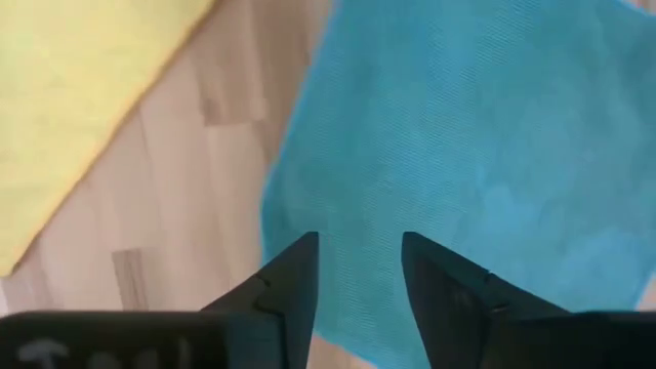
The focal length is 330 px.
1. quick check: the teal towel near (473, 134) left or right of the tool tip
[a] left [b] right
b
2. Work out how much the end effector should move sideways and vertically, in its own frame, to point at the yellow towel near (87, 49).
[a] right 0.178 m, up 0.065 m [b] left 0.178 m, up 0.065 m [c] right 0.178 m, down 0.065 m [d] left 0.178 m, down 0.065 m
b
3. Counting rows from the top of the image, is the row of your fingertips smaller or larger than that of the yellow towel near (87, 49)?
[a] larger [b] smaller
a
